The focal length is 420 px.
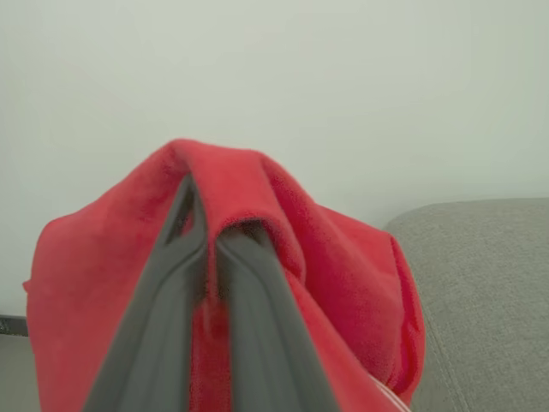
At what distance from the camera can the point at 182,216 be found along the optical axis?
9.2cm

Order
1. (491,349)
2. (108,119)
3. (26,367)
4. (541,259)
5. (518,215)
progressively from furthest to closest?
(26,367)
(108,119)
(518,215)
(541,259)
(491,349)

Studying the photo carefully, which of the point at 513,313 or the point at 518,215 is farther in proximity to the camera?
the point at 518,215

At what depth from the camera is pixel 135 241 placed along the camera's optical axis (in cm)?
11.6

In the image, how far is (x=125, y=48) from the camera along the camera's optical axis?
0.516 meters

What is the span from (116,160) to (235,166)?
1.815 ft

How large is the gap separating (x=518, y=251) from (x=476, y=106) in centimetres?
19.7

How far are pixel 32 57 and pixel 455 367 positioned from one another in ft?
1.936

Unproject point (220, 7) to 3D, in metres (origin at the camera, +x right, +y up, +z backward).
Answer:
(-0.062, 0.241, -0.490)

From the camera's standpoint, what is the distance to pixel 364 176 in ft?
1.970

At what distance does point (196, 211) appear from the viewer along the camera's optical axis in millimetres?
90

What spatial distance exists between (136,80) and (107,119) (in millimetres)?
77

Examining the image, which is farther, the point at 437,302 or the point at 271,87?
the point at 271,87

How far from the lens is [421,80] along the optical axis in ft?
1.739

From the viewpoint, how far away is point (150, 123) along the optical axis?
1.868 ft

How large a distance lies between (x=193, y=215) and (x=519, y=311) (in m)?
0.351

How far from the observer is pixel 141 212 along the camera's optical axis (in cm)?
11.6

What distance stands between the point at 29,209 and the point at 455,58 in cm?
65.1

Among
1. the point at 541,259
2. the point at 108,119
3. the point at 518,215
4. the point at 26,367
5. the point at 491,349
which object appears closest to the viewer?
the point at 491,349

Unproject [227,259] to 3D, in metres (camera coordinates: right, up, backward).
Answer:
(-0.008, -0.010, -0.078)

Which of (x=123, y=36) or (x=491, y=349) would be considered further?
(x=123, y=36)

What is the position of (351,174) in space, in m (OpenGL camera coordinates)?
(0.102, 0.045, -0.599)

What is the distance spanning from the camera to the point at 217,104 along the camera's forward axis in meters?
0.553
